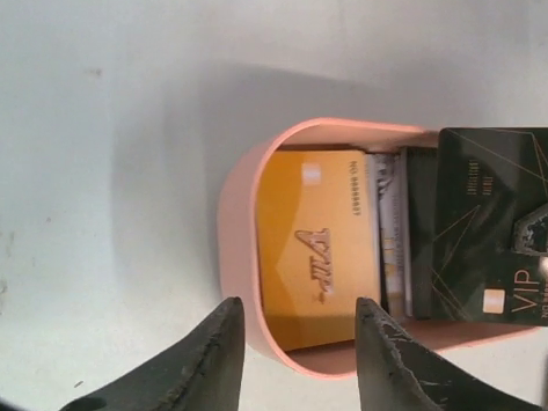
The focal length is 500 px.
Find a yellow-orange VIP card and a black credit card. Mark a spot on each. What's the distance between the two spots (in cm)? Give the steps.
Yellow-orange VIP card: at (316, 206), depth ≈ 21.9 cm
Black credit card: at (494, 171), depth ≈ 20.8 cm
Gap in the image plane ≈ 7.5 cm
Depth gap = 21.9 - 20.8 = 1.1 cm
Straight-line distance = √(gap in the image plane² + depth gap²) = √(7.5² + 1.1²) = 7.6 cm
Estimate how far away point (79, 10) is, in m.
0.186
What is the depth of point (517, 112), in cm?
31.6
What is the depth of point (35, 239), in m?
0.178
